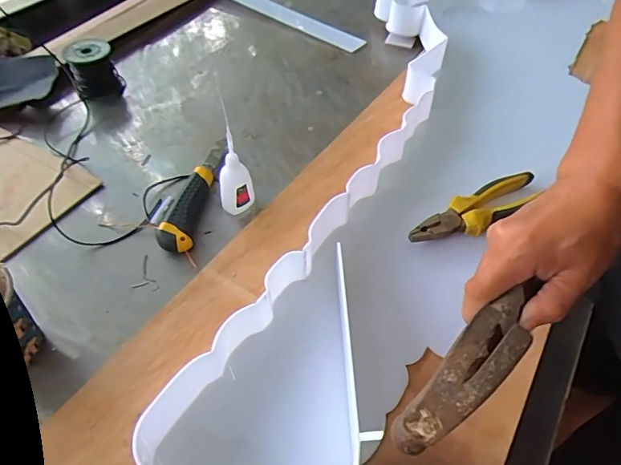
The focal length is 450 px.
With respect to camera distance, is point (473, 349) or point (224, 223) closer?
point (473, 349)

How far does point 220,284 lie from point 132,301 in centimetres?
9.8

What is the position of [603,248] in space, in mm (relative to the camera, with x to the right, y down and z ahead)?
(207, 12, 318)

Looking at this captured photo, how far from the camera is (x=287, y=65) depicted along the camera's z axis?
79.1 centimetres

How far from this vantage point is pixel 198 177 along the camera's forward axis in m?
0.575

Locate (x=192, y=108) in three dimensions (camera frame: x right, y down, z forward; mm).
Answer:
(-186, -196, 712)

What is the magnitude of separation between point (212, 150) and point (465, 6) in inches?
27.76

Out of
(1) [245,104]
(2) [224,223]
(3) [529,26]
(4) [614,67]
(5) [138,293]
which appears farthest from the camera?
(3) [529,26]

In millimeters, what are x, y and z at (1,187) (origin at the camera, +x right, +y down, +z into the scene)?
(-402, -59, 583)

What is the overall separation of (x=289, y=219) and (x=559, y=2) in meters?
1.038

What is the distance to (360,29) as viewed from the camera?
0.886 meters

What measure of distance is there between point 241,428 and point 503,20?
1078 mm

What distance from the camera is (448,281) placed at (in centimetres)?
50.8

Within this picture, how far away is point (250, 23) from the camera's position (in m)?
0.872

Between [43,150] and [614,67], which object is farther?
[43,150]

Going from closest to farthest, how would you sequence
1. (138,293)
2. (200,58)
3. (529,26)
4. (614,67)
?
(614,67) < (138,293) < (200,58) < (529,26)

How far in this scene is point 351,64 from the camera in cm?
82.0

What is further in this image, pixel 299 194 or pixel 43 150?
pixel 43 150

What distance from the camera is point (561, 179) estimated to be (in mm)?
361

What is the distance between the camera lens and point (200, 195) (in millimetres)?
563

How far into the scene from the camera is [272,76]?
769 mm

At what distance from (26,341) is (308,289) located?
27.2 cm

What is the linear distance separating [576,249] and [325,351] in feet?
0.768
